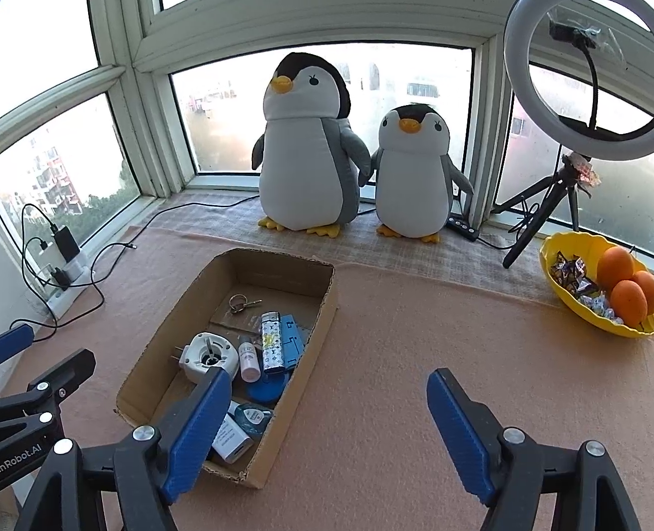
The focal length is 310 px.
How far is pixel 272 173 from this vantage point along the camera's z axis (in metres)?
0.493

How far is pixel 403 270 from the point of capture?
44.6 cm

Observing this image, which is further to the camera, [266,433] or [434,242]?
[434,242]

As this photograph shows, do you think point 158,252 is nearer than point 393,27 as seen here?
No

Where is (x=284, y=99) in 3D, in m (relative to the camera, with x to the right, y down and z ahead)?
(-0.062, -0.247, 0.410)

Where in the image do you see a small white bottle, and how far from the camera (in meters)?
[249,360], 0.304 meters

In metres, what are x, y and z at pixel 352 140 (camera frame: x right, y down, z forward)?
(0.039, -0.194, 0.452)

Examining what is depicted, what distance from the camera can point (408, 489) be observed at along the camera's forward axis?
8.80 inches

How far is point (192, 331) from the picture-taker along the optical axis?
361mm

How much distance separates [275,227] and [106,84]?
0.535 metres

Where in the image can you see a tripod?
[595, 72]

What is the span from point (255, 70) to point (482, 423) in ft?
2.106

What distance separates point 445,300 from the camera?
392 mm

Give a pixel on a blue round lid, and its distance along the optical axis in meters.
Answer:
(269, 387), 0.300 meters

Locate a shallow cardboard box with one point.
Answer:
(322, 322)

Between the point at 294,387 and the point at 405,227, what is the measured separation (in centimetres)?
31.4

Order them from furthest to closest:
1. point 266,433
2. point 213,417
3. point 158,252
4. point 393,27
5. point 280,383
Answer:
point 158,252 > point 393,27 > point 280,383 > point 266,433 > point 213,417

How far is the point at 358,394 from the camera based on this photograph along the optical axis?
12.05 inches

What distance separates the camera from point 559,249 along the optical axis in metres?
0.407

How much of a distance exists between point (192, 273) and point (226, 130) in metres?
0.357

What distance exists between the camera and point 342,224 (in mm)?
545
